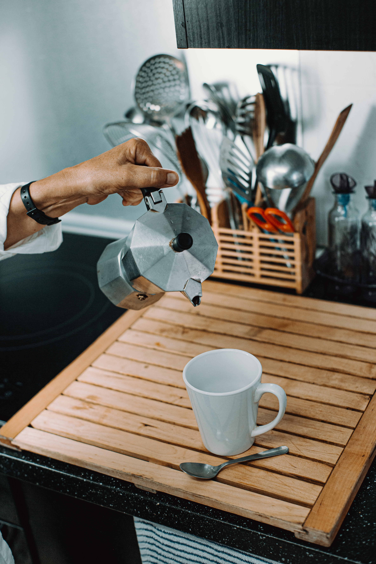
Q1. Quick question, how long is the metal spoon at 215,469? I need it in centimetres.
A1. 13.0

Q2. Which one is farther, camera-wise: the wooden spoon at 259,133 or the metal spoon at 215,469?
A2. wooden spoon

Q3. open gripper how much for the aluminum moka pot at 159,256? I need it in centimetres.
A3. 12.0

